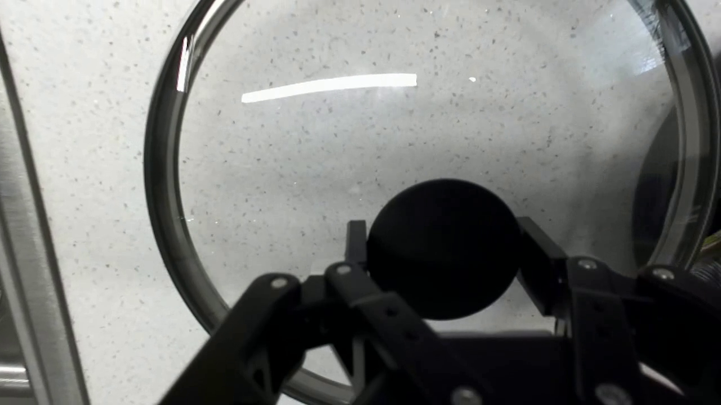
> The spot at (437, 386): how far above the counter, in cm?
22.0
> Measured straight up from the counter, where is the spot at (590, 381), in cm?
21.9
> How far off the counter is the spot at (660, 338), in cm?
18.2
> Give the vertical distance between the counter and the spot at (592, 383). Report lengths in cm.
22.0
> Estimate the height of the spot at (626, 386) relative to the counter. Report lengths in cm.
22.1
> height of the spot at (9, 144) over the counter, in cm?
0.0
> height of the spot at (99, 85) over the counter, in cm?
0.0
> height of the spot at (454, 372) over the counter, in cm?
21.6
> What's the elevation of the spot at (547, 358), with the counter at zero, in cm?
20.6
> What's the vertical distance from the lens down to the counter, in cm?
27.6
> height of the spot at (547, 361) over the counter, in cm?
20.7
